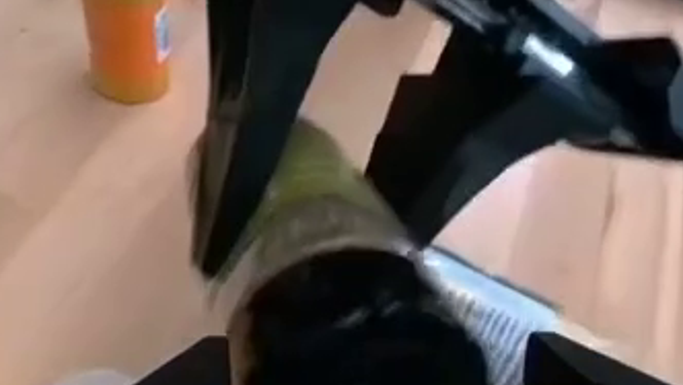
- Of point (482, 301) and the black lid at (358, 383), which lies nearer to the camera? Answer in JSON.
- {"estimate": "black lid at (358, 383)"}
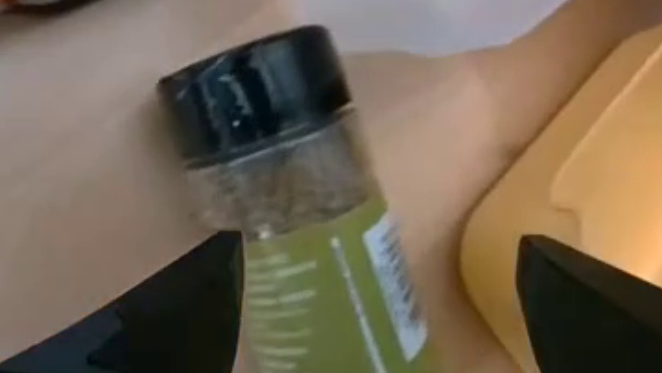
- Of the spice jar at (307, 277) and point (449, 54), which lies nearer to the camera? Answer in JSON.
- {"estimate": "spice jar at (307, 277)"}
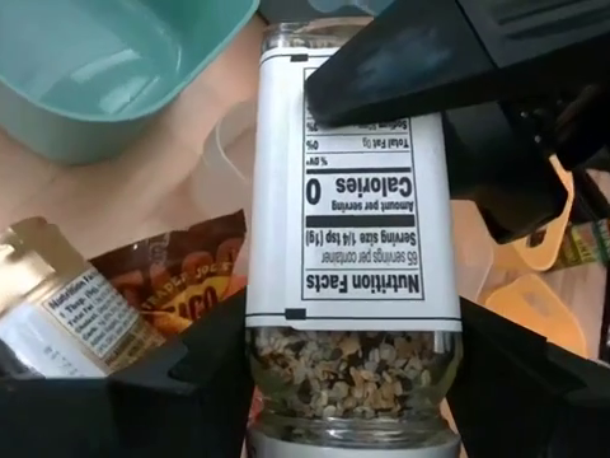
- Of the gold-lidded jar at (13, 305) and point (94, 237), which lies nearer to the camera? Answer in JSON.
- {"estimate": "gold-lidded jar at (13, 305)"}
